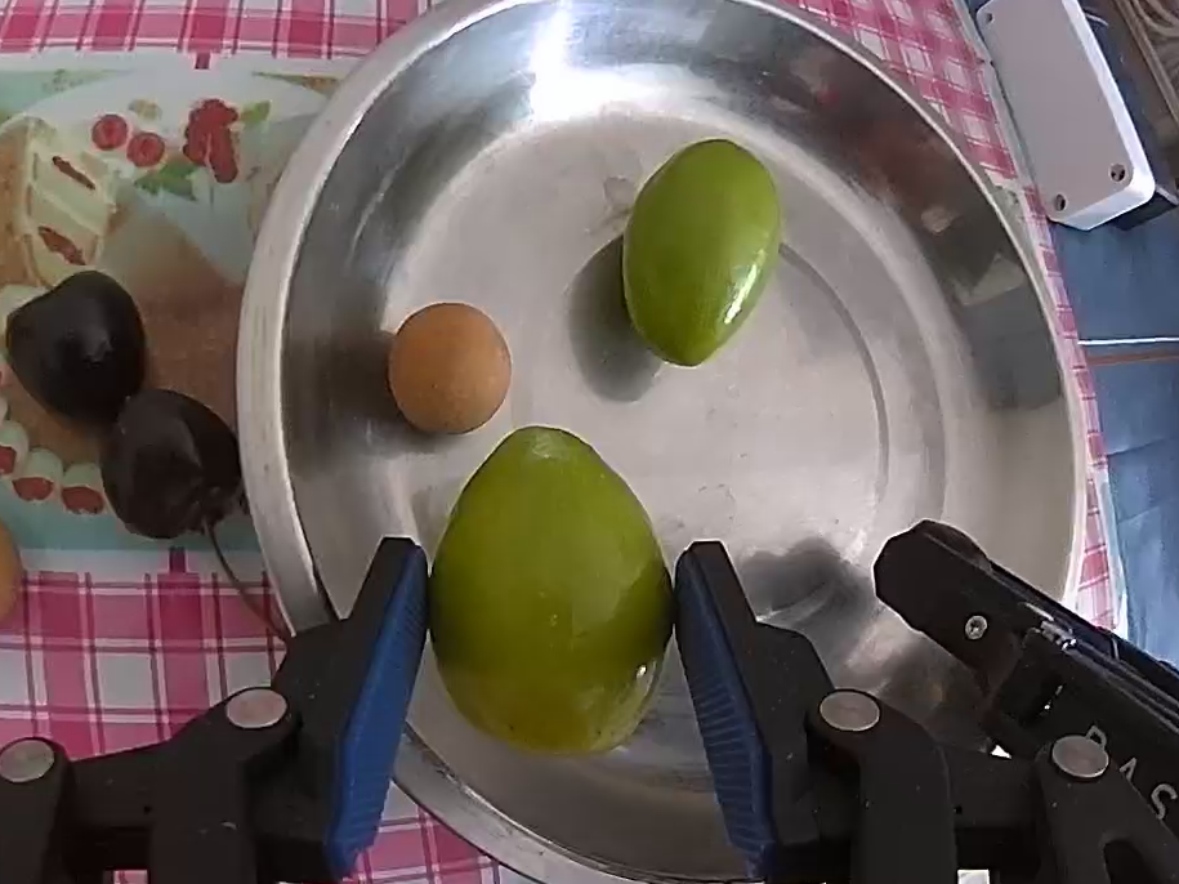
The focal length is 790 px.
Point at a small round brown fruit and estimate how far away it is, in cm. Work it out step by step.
Location: (446, 365)
Endpoints: (449, 302), (449, 432)
Span in pixels = 432 - 302 = 130 px
Physical span ~ 2.7 cm
Depth = focal length * physical span / span in pixels = 790 * 2.7 / 130 = 16.4 cm
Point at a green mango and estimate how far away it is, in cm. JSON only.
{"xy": [545, 585], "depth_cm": 11.1}
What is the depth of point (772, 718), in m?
0.08
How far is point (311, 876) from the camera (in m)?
0.07
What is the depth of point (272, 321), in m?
0.13
